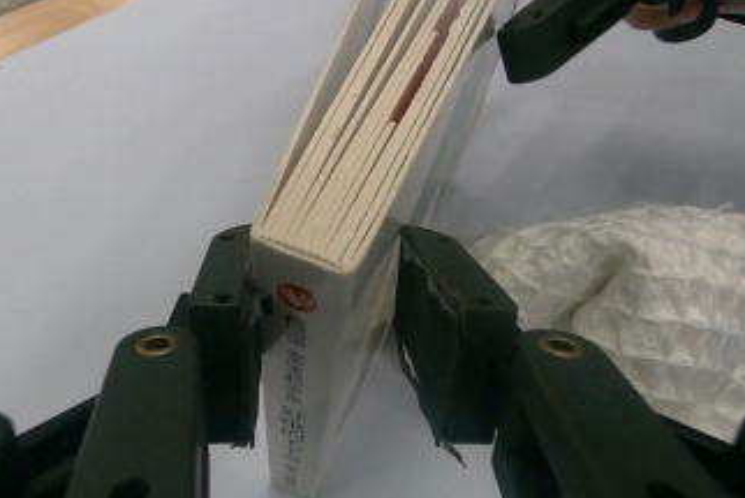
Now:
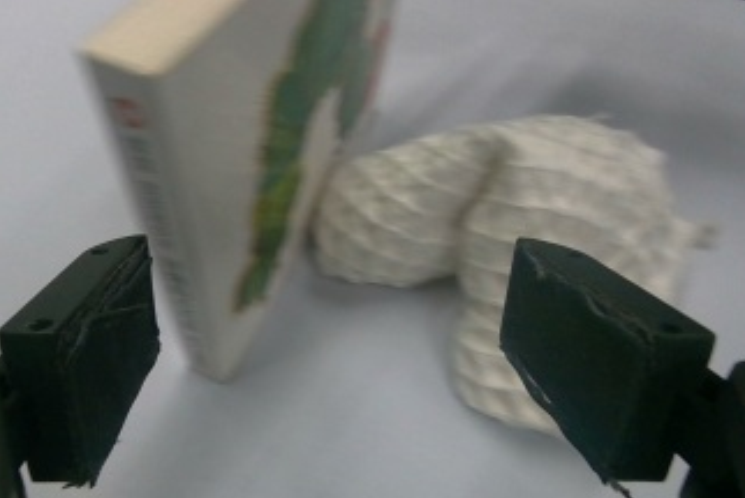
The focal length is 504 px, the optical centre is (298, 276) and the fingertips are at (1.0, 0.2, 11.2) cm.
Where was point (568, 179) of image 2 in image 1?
[701, 287]
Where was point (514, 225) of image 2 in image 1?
[643, 340]
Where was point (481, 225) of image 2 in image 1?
[600, 335]
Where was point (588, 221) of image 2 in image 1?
[724, 331]
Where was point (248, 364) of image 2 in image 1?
[331, 483]
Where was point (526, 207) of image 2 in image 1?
[655, 320]
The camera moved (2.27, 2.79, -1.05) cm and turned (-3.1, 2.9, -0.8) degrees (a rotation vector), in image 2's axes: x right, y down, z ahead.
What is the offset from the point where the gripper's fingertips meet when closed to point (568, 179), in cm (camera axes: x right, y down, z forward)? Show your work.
In image 1: (701, 287)
Lens distortion: small
Without the rotation = (701, 287) rotated by (3.1, -2.9, 0.8) degrees = (661, 265)
Shift in x = 661 - 568 = 93 px
Pixels from centre = 661 - 298 = 363 px
Depth = (focal length * move right - pixels from centre * move ahead) / shift = (504 * 2.27 - 363 * (-1.05)) / 93 = (1144.08 - (-381.15)) / 93 = 1525.23 / 93 = 16.4 cm
Right of the camera = (x - centre x) * depth / focal length = (568 - 298) * 16.4 / 504 = 8.8 cm
Down from the camera = (y - centre y) * depth / focal length = (179 - 276) * 16.4 / 504 = -3.2 cm
From the fingertips = (right, down, depth) - fingertips = (8.8, -3.2, 16.4) - (1.0, 0.2, 11.2) = (7.8, -3.4, 5.2) cm
Would the fingertips close on that exact spot? no
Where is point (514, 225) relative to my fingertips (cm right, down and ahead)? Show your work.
In image 1: (643, 340)
Lens distortion: small
Without the rotation = (643, 340) rotated by (3.1, -2.9, 0.8) degrees = (604, 315)
Shift in x = 604 - 514 = 90 px
Pixels from centre = 604 - 298 = 306 px
Depth = (focal length * move right - pixels from centre * move ahead) / shift = (504 * 2.27 - 306 * (-1.05)) / 90 = (1144.08 - (-321.3)) / 90 = 1465.38 / 90 = 16.3 cm
Right of the camera = (x - centre x) * depth / focal length = (514 - 298) * 16.3 / 504 = 7.0 cm
Down from the camera = (y - centre y) * depth / focal length = (225 - 276) * 16.3 / 504 = -1.6 cm
From the fingertips = (right, down, depth) - fingertips = (7.0, -1.6, 16.3) - (1.0, 0.2, 11.2) = (6.0, -1.8, 5.1) cm
Would the fingertips close on that exact spot? no
